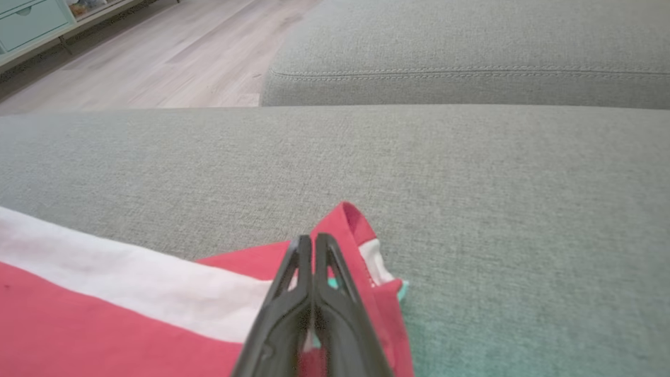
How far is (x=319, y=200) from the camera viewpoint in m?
0.180

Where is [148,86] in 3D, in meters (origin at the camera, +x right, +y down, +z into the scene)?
(-0.767, -0.421, 1.417)

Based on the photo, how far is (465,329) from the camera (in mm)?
119

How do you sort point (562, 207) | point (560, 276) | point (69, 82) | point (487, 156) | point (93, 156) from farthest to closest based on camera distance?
point (69, 82), point (93, 156), point (487, 156), point (562, 207), point (560, 276)

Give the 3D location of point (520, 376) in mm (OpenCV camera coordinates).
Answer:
(57, 58, 107)

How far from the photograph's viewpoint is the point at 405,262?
144 mm

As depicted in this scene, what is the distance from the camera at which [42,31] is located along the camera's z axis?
171.7 centimetres

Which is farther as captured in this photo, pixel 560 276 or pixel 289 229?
pixel 289 229

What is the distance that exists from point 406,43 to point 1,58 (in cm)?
206.3

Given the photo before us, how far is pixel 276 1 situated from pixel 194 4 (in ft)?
2.467

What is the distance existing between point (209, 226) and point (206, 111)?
168 mm

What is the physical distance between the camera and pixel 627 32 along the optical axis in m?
0.379

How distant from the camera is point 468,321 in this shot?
0.399 ft

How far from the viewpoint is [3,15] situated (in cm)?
154.4

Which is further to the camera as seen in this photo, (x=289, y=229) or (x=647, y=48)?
(x=647, y=48)

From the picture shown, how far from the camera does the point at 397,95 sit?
42.1 centimetres

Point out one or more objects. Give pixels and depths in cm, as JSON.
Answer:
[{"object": "red cloth", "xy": [32, 303], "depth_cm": 12.2}]

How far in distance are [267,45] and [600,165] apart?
1588 millimetres
